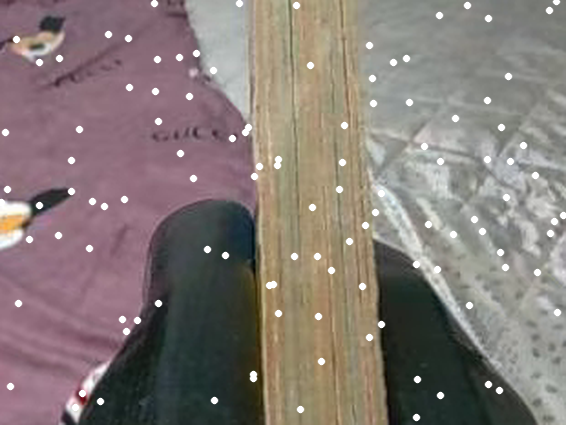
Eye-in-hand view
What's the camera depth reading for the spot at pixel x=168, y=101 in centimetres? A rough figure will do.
approx. 92 cm
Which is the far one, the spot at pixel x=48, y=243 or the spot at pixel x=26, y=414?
the spot at pixel x=48, y=243
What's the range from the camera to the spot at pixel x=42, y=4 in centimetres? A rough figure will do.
approx. 122 cm
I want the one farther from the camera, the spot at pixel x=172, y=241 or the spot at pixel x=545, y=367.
the spot at pixel x=545, y=367
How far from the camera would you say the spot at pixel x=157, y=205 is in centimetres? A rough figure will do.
approx. 74 cm
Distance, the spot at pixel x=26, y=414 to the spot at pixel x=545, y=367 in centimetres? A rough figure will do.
approx. 38 cm
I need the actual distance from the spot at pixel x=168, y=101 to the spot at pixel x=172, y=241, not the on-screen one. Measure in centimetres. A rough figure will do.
approx. 85 cm
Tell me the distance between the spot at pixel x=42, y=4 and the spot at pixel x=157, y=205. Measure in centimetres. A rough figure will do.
approx. 66 cm
